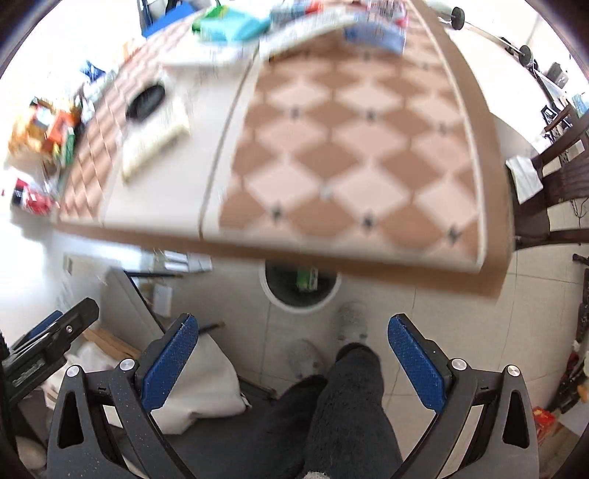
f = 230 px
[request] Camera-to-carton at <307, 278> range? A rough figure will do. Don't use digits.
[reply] eighty centimetres
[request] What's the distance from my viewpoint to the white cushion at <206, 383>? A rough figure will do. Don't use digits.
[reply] seventy centimetres
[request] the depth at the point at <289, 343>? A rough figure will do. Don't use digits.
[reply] ninety-one centimetres
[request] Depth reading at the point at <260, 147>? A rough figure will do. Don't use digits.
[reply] twenty-three centimetres
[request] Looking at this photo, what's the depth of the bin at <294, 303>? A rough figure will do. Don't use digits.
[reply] seventy-one centimetres
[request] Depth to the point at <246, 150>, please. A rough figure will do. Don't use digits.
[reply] twenty-four centimetres
